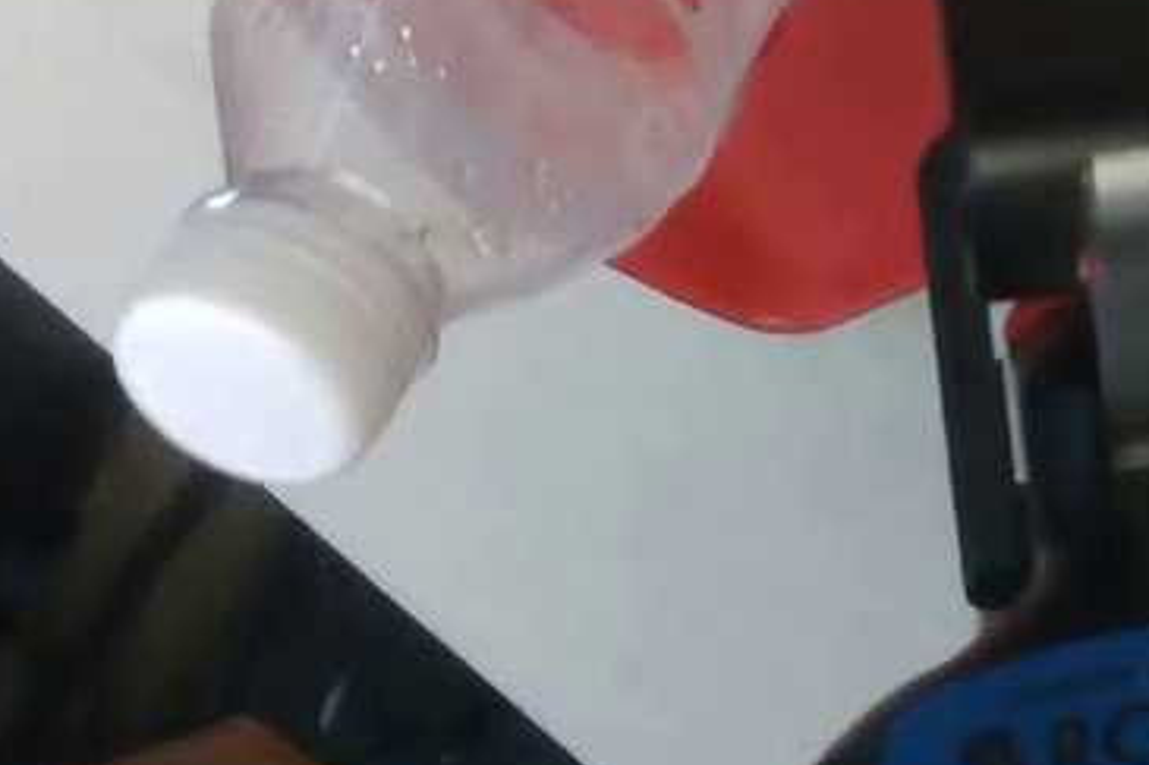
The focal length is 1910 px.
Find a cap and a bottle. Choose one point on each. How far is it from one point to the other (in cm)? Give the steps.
Cap: at (275, 338), depth: about 21.3 cm
Bottle: at (486, 33), depth: about 23.9 cm
Difference in the image plane: about 4.3 cm
Depth difference = 23.9 - 21.3 = 2.6 cm
Total distance = sqrt(difference in the image plane^2 + depth difference^2) = sqrt(4.3^2 + 2.6^2) = 5.0 cm
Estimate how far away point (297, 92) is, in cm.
23.6
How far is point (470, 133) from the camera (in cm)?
23.7
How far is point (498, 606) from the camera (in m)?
0.651
